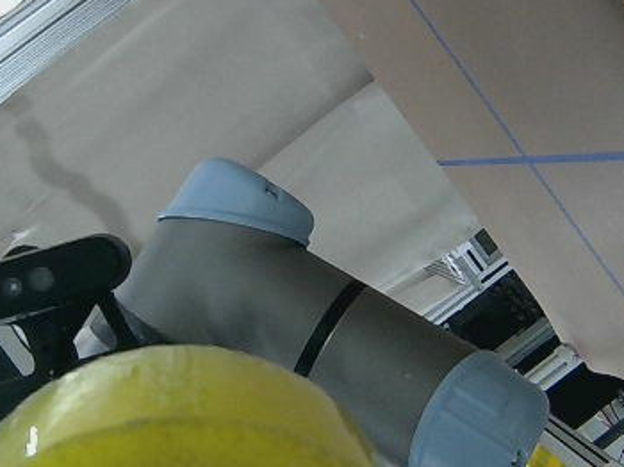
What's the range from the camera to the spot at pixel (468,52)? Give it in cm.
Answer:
89.2 cm or so.
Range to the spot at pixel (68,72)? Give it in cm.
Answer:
Roughly 169.8 cm from the viewpoint.
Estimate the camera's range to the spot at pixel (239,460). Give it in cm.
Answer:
It's roughly 16.0 cm from the lens.
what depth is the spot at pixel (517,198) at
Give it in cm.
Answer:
It's about 106.5 cm away.
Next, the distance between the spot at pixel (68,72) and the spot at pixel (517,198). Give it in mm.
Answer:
About 1045 mm, straight-line.
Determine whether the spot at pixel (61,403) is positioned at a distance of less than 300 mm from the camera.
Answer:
Yes
